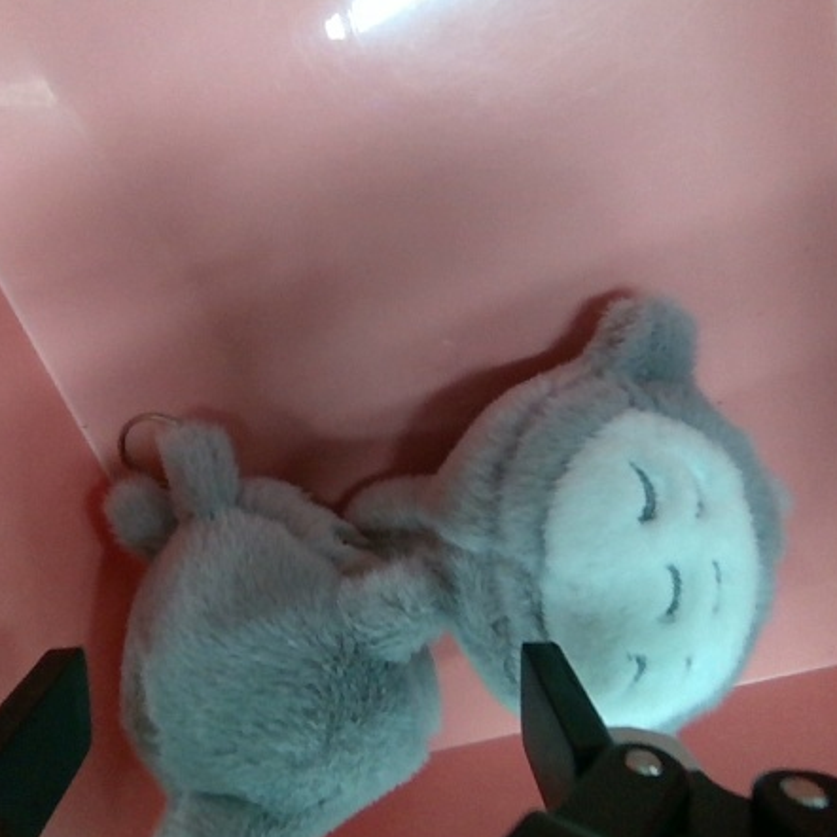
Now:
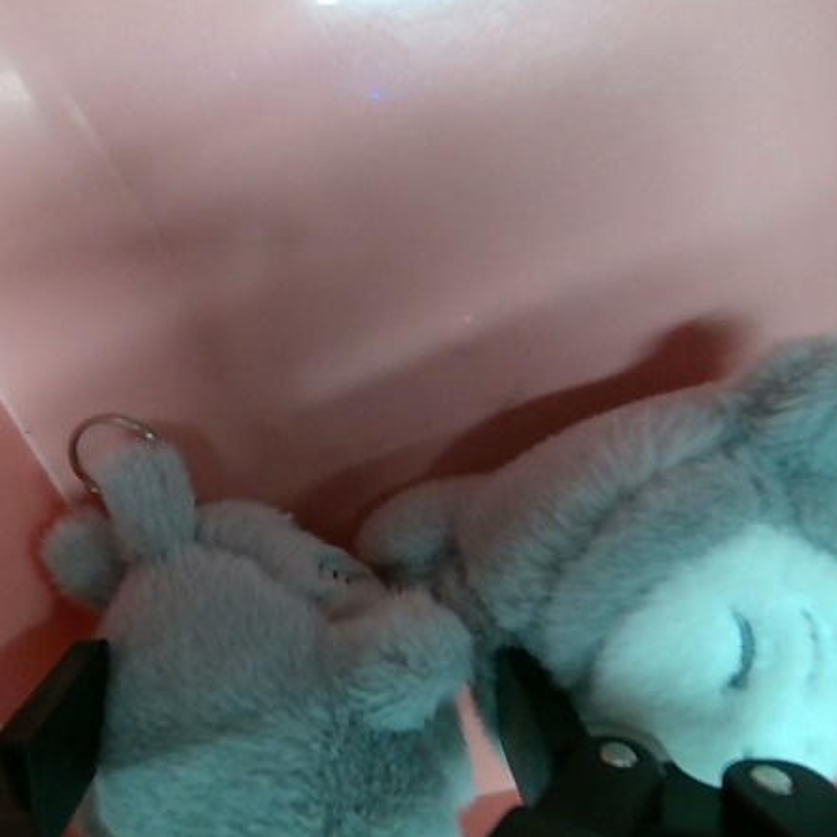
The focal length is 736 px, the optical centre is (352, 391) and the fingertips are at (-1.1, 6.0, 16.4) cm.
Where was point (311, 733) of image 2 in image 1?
[324, 657]
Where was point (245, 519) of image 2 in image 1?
[276, 492]
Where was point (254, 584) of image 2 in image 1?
[285, 541]
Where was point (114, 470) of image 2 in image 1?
[177, 443]
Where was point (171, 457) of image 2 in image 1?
[221, 436]
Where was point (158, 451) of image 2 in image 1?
[211, 431]
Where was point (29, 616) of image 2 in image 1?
[86, 561]
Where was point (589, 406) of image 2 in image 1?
[516, 377]
